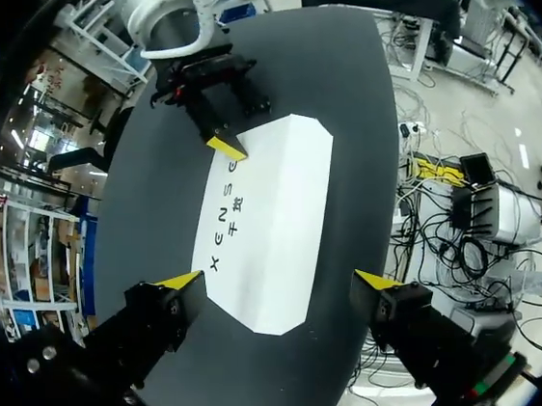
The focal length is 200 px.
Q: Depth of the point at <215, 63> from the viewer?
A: Approx. 17.2 cm
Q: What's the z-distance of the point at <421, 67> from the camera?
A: Approx. 89.7 cm
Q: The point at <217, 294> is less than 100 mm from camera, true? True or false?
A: False
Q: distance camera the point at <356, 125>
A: Approx. 25.2 cm
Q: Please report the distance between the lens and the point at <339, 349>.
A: Approx. 20.0 cm
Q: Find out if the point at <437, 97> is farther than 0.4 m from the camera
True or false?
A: True
